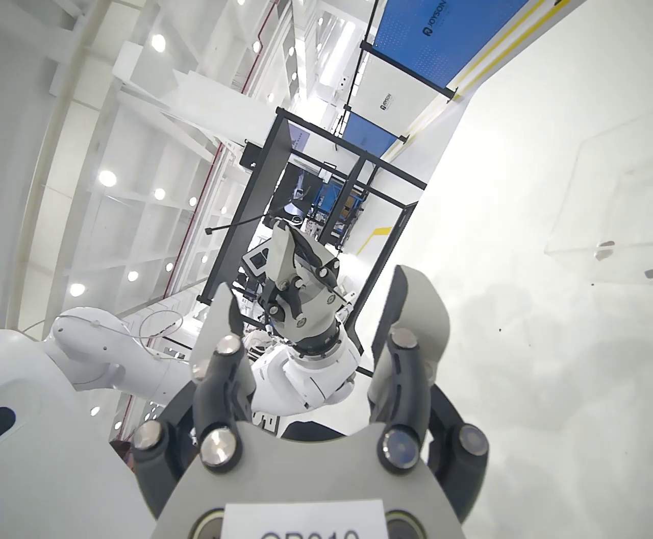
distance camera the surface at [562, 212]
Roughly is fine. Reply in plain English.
The surface at [562, 212] sits about 20 centimeters away.
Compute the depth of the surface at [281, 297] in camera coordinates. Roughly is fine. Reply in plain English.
21 centimeters, roughly.
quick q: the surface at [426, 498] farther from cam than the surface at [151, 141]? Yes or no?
No.
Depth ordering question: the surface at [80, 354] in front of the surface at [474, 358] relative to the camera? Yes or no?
No.
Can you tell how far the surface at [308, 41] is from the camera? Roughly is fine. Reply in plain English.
The depth is 429 centimeters.
